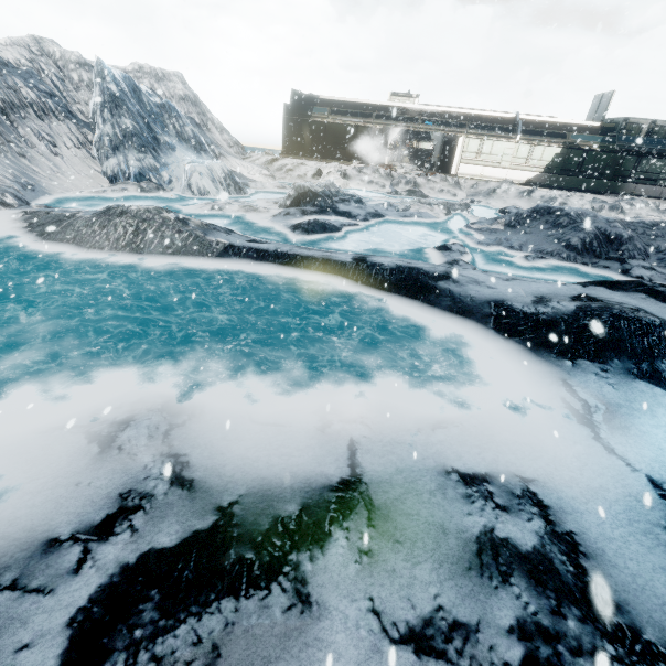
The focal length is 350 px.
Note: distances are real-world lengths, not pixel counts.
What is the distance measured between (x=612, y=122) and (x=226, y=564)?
37787mm

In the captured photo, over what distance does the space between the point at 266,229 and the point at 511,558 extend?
1216 cm

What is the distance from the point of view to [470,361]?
21.6ft

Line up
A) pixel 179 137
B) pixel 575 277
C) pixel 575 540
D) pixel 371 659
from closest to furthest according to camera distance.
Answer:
pixel 371 659, pixel 575 540, pixel 575 277, pixel 179 137

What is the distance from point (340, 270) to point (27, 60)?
830 inches

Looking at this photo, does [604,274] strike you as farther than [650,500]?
Yes

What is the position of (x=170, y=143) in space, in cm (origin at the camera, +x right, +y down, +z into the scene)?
(-876, -1017, 1911)

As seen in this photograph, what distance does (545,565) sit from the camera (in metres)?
3.04

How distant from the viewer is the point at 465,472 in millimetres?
4070

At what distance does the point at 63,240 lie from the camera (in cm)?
945

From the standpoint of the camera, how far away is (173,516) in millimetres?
3242

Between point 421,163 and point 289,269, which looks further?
point 421,163

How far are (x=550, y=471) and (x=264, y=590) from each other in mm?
3598

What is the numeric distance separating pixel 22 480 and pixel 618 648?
5370 mm

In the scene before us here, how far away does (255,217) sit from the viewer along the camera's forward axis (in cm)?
1413

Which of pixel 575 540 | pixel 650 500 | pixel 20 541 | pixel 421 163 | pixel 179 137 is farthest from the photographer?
pixel 421 163

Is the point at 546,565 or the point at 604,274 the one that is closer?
the point at 546,565

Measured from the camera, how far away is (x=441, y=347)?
22.9 ft

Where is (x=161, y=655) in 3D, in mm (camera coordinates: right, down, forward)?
(-1095, 2058, 2226)

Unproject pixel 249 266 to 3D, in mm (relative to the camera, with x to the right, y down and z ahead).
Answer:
(-2220, -1777, 9421)

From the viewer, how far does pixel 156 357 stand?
590cm

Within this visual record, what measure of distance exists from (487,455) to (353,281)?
557 cm

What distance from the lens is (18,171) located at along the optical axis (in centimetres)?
1391
